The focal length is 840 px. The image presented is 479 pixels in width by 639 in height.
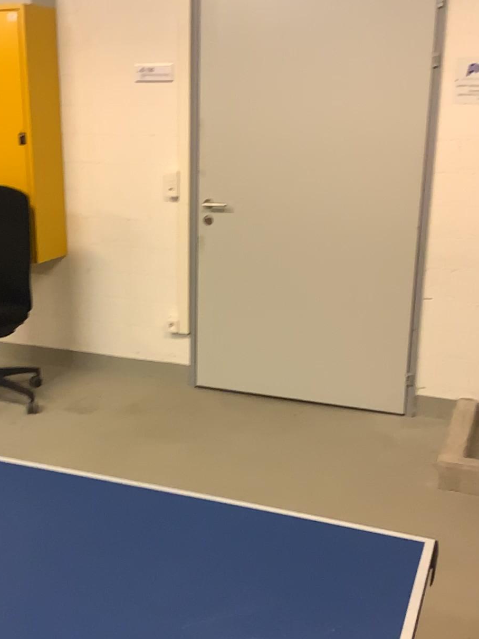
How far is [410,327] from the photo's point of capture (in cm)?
417

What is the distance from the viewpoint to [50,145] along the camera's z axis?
14.9ft

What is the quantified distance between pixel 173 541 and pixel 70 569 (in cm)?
20

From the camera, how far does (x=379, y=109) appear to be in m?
3.98

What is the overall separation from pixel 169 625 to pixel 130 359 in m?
3.55

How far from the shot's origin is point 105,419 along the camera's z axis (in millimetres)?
4183

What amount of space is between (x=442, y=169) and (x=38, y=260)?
2.25 meters

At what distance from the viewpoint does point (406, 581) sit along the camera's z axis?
4.63 feet

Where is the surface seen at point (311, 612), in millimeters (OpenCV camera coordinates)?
(113, 459, 1322)

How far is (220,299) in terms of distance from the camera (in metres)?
4.44

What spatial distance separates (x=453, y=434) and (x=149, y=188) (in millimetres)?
2025

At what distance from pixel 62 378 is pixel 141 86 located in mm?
1647

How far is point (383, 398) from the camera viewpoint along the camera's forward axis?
4.30 m

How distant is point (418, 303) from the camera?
4144 millimetres

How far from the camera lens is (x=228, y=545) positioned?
151cm

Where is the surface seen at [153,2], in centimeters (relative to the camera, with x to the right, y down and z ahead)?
(-43, -159, 421)

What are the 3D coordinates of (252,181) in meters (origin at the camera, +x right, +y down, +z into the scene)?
(0.06, -0.70, 4.25)
